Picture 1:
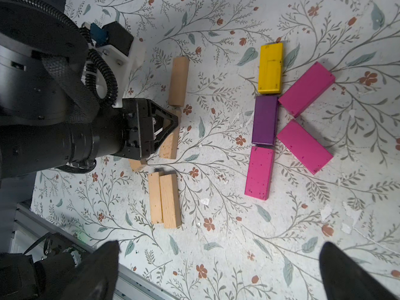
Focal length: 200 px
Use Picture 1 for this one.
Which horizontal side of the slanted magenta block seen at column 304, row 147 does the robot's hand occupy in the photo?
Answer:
Left.
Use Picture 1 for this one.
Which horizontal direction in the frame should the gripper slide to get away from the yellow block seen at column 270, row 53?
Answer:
Left.
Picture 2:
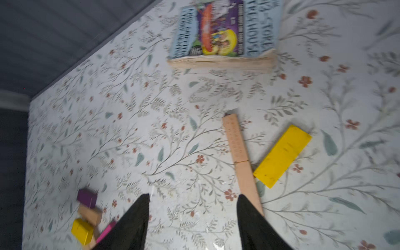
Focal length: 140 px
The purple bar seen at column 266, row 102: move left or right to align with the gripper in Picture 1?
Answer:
Left.
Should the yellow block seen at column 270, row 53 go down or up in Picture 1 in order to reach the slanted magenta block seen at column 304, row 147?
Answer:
Down.
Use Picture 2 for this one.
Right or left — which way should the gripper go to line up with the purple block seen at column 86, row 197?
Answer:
Left.
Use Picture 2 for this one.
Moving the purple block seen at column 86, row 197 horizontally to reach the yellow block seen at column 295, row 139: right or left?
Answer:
Right.
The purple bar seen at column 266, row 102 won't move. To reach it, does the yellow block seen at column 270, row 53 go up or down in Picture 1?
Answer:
Down.
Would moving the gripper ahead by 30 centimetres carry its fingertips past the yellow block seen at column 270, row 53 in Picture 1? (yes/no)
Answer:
Yes.
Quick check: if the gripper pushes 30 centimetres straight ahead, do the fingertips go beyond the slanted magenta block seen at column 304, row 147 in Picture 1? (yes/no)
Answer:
Yes.
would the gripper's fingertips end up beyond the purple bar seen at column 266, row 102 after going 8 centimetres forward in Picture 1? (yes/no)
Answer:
No.
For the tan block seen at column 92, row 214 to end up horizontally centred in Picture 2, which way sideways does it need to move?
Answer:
Right.
